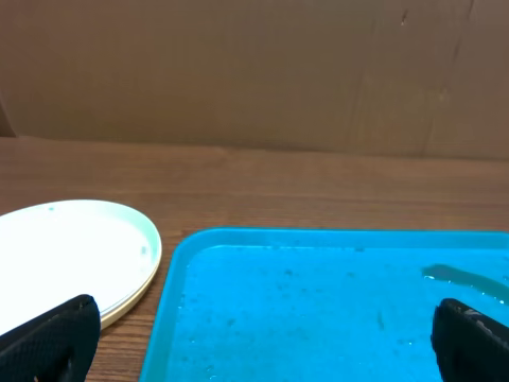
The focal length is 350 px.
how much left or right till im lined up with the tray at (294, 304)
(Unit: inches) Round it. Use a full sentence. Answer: For the fingers to line up with the tray at (294, 304), the hand should shift 1 in right.
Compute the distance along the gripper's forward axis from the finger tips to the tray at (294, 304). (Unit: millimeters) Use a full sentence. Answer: Moving straight along its axis, the tool tip reaches the level of the tray at (294, 304) after 163 mm.
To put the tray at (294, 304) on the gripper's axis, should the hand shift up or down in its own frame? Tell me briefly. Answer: It's down.
